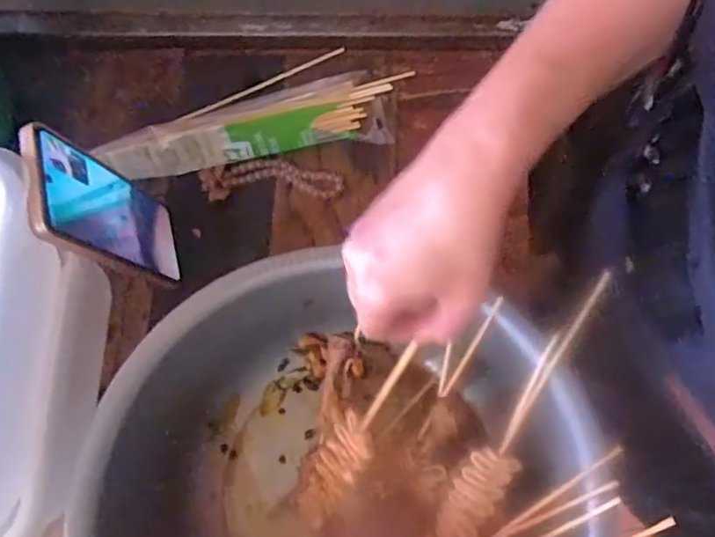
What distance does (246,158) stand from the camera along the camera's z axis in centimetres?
54.8

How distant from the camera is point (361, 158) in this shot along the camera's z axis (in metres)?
0.535

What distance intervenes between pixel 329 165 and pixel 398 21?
6.27 inches

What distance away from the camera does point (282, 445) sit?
0.478 meters

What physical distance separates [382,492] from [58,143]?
0.317 metres

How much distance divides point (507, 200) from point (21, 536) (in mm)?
371

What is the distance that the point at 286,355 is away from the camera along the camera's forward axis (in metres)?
0.490

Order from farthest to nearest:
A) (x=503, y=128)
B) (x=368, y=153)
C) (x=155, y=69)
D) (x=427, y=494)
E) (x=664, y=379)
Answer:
(x=155, y=69) → (x=368, y=153) → (x=427, y=494) → (x=664, y=379) → (x=503, y=128)

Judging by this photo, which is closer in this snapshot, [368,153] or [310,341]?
[310,341]

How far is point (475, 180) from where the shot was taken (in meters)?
0.280

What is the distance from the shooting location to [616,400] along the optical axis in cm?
36.9

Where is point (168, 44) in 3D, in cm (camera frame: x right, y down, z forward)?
(-17.8, -21.2, 59.0)

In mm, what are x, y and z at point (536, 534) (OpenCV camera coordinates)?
(110, 164, 366)

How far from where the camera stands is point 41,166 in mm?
388

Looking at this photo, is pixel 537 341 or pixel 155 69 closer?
pixel 537 341

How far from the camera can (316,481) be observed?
1.294ft

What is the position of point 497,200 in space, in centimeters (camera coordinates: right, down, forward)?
(6.6, -3.2, 28.0)

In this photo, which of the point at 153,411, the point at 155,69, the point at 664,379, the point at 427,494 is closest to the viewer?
the point at 664,379

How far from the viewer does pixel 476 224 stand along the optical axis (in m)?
0.282

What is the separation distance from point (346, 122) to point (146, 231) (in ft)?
0.646

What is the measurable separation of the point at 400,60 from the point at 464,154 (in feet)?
1.042

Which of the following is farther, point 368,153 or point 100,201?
point 368,153

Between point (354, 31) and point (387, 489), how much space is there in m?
0.408
